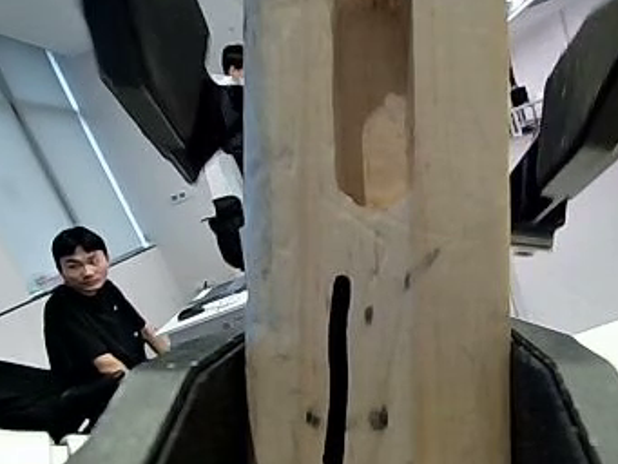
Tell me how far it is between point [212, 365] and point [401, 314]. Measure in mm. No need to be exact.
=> 27 mm
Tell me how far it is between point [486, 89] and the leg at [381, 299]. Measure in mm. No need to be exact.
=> 35 mm
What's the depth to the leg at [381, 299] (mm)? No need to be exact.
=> 79 mm
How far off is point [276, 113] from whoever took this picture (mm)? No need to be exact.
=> 85 mm
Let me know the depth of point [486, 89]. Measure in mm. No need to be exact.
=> 84 mm
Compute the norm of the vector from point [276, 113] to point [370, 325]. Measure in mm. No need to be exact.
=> 34 mm
